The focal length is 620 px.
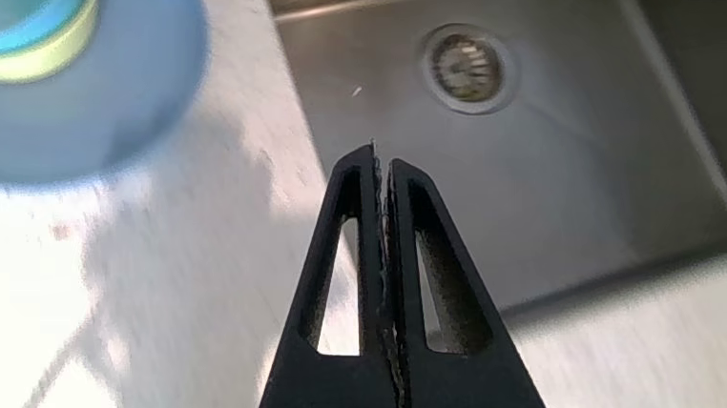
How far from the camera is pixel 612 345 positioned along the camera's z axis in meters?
0.415

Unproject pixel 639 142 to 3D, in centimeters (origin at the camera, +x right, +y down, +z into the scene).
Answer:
(31.9, -7.2, 74.8)

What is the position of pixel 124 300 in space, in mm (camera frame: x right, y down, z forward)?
(-139, 56, 355)

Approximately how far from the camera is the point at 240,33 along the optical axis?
42.8cm

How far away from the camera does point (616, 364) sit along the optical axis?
41.1cm

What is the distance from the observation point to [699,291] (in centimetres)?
44.2

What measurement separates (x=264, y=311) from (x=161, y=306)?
0.198 ft

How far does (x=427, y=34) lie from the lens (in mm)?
728

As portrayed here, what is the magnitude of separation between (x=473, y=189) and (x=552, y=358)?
0.309 metres

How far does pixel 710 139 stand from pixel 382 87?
38.0cm

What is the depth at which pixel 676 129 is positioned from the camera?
2.499 ft

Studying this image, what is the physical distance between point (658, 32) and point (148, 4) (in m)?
0.621

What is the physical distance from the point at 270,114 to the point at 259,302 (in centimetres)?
12.6

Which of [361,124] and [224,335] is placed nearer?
[224,335]

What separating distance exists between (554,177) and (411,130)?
169mm

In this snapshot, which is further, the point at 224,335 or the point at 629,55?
the point at 629,55

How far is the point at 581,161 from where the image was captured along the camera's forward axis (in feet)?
2.384

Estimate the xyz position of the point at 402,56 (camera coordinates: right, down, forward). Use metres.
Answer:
(0.043, -0.168, 0.714)

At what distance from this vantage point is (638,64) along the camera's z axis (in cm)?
78.1

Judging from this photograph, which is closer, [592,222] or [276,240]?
[276,240]

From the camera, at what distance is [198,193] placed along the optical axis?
1.262ft
